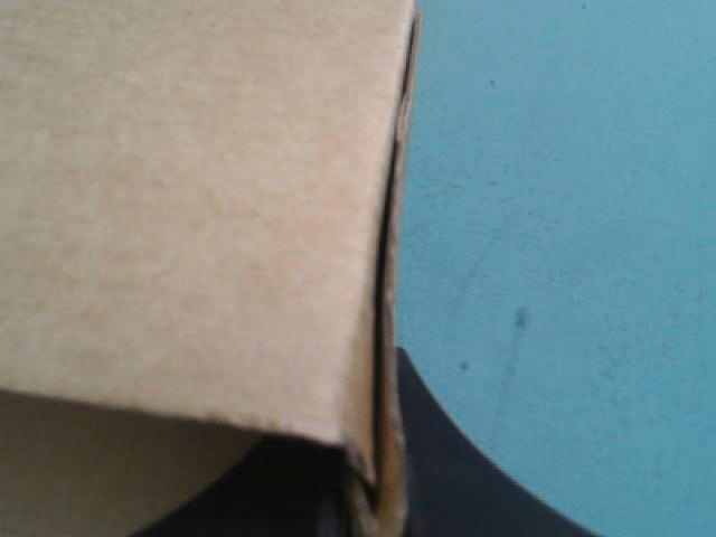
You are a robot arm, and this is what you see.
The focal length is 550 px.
Along the camera's viewing axis, the spot at pixel <408, 479> is 0.074 meters out.
The distance from the camera to the spot at pixel <549, 118> comes out to 0.325 meters.
Between the spot at pixel <441, 496> and the spot at pixel <592, 365>, the nearer to the camera turns out to be the spot at pixel <441, 496>.
Between the spot at pixel <478, 444> and the spot at pixel <436, 260>, the more distant from the lens is the spot at pixel <436, 260>.
Relative to the camera, the spot at pixel <586, 457> sits at a depth of 0.247 meters.
The direct distance between the spot at pixel <592, 365> and the spot at pixel <408, 479> works out to 0.220 meters.
The Euclidean distance from the spot at pixel <586, 457> to the spot at pixel <436, 260> measures 0.112 meters.
